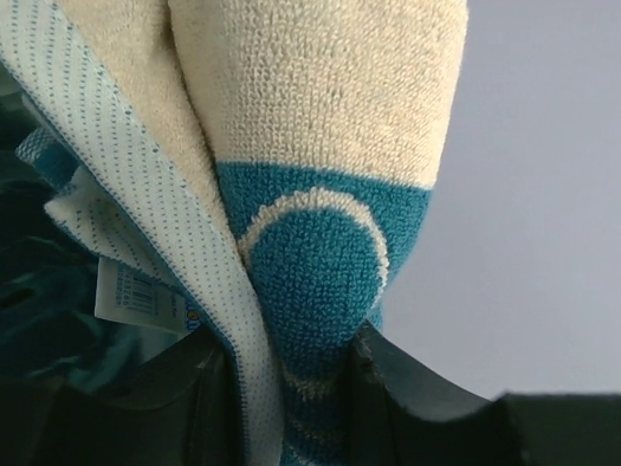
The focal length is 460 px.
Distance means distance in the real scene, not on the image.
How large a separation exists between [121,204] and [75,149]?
0.54 inches

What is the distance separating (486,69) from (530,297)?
0.14m

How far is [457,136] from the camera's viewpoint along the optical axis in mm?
281

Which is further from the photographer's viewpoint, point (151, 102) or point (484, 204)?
point (484, 204)

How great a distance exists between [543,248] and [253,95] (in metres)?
0.24

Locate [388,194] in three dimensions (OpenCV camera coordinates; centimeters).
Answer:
(1.8, -0.9, 10.8)

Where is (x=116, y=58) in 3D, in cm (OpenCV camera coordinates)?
(-4.3, -3.8, 10.2)

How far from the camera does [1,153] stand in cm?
15.5

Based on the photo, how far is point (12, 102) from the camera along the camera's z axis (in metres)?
0.16

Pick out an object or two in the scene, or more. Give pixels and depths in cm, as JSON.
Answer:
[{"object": "cream towel", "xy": [322, 123], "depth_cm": 10.1}]

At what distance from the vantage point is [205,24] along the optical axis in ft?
0.34

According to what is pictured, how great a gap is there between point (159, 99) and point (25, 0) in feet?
0.10

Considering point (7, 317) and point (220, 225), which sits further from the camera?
point (7, 317)

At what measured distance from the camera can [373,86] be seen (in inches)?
4.12

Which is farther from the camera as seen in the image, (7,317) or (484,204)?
(484,204)

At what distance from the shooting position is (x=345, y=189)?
10.4 centimetres

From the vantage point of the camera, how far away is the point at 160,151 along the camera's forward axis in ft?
0.33

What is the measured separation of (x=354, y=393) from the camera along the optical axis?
7.7 centimetres
